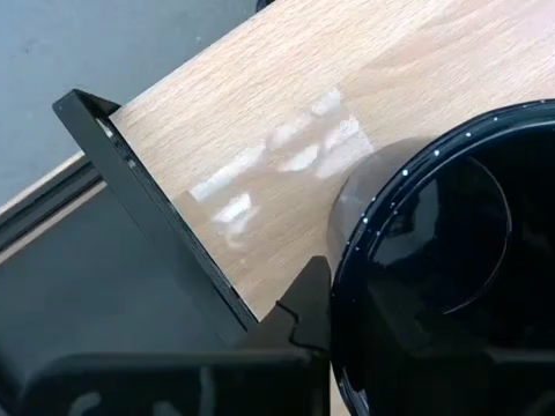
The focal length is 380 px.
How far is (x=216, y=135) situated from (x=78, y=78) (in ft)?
3.625

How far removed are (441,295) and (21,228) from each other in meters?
0.321

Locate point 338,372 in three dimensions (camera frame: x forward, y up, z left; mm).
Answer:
(84, -38, -14)

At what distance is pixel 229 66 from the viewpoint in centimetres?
16.0

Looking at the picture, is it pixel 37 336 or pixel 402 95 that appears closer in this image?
pixel 402 95

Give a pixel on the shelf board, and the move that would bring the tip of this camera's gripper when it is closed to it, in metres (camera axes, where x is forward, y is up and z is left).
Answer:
[279,116], offset (0.052, 0.059, 0.018)

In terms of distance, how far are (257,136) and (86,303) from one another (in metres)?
0.249

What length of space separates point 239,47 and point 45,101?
1.141 metres

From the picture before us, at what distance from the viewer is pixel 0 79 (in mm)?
1089

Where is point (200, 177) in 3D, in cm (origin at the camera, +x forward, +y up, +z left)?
(16.2, 1.3, 3.2)

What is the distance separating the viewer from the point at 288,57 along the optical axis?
0.159m

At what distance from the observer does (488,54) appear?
15.9 cm

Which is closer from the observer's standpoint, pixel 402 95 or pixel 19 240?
pixel 402 95

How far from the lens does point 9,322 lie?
12.93 inches

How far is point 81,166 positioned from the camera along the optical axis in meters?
0.306

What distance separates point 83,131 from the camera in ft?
0.434

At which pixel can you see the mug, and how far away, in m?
(511, 266), 0.140 m

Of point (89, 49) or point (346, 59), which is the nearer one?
point (346, 59)

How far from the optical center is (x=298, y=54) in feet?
0.521
